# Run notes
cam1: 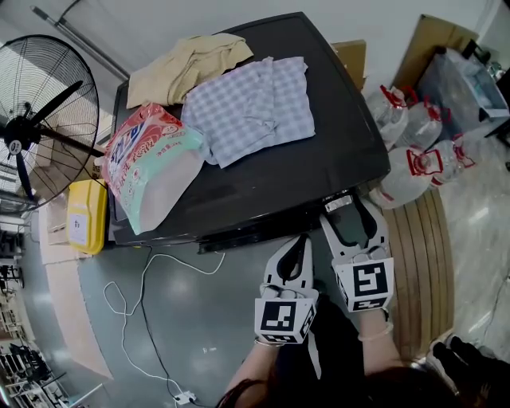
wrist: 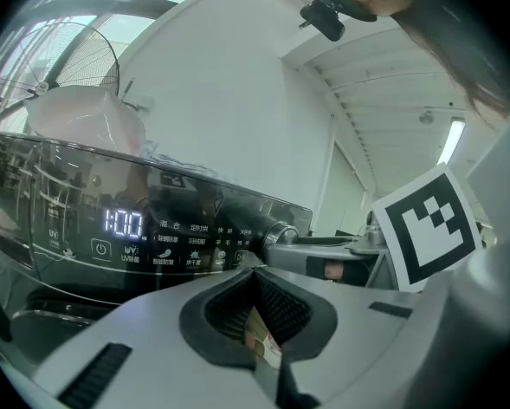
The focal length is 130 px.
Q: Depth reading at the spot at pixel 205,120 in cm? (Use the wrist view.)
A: About 72.8 cm
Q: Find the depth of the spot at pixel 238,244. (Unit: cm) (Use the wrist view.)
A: About 14.2 cm
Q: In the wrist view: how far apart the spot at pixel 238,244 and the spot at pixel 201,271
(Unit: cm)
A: About 4.8 cm
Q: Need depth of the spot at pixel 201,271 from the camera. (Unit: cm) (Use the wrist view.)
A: About 11.8 cm
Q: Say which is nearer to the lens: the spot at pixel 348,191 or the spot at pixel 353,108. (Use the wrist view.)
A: The spot at pixel 353,108
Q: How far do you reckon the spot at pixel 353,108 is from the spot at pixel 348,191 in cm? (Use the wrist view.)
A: About 199.4 cm
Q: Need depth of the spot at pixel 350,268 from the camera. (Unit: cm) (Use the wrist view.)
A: About 8.3 cm
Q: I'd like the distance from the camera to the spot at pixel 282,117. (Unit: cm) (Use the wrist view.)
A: About 108.4 cm
